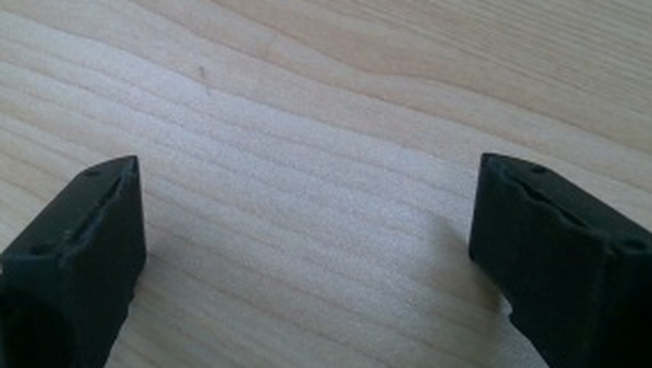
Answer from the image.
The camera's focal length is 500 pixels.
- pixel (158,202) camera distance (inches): 4.4
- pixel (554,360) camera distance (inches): 3.1
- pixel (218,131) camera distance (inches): 4.8
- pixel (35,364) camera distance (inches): 2.4
